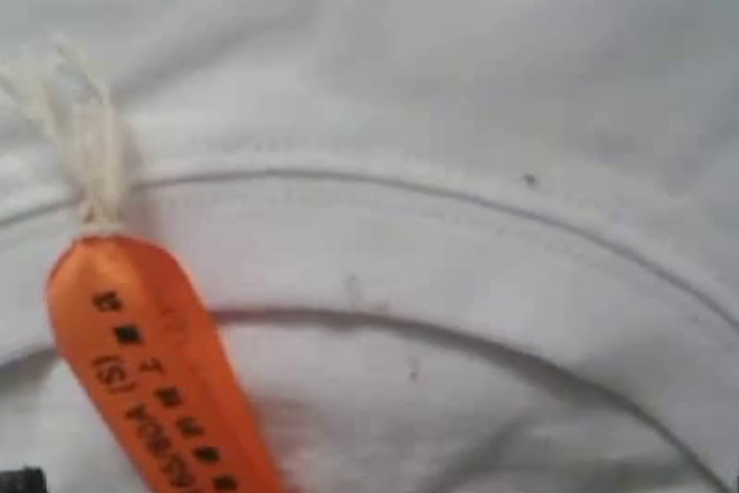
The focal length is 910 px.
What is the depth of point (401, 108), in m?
0.122
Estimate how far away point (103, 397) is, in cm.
11.4
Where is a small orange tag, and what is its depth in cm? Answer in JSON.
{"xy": [134, 332], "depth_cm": 11.1}
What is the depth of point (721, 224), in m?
0.124
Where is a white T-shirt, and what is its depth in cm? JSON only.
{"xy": [564, 192], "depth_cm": 12.3}
